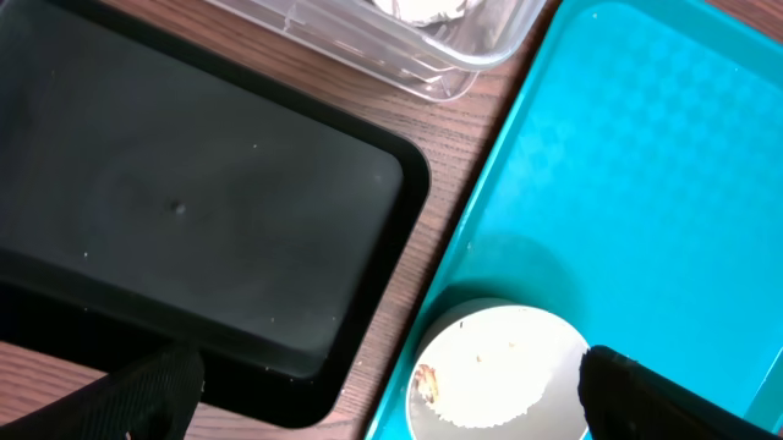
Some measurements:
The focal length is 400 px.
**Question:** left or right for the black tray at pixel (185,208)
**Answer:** left

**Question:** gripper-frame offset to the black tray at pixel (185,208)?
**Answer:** left: 0.129 m, down: 0.029 m, forward: 0.154 m

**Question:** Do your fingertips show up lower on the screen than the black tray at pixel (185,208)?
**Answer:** yes

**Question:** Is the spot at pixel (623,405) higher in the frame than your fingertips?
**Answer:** no

